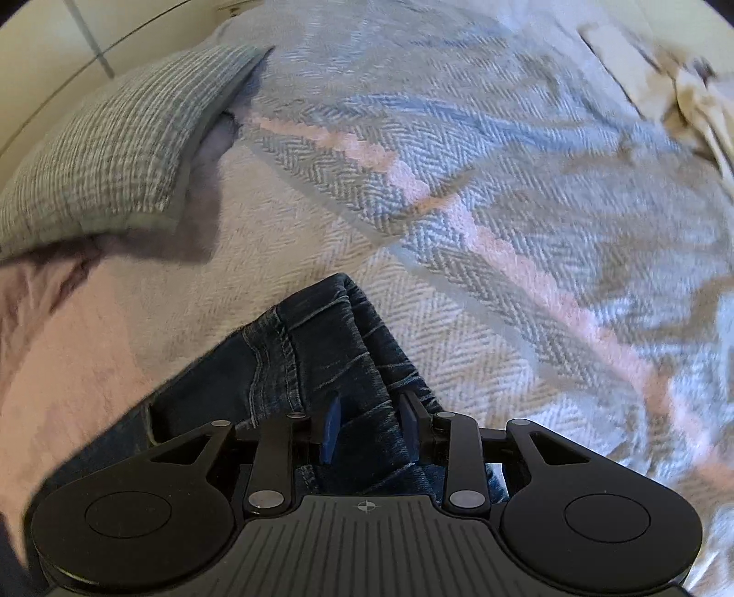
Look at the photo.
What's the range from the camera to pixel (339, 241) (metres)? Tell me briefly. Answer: The depth is 0.232 m.
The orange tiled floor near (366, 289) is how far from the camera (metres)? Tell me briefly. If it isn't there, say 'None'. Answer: None
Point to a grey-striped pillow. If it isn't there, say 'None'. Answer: (101, 147)
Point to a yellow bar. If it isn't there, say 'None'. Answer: None
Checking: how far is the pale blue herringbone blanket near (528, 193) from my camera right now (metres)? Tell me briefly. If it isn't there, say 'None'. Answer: I'd say 0.221 m.
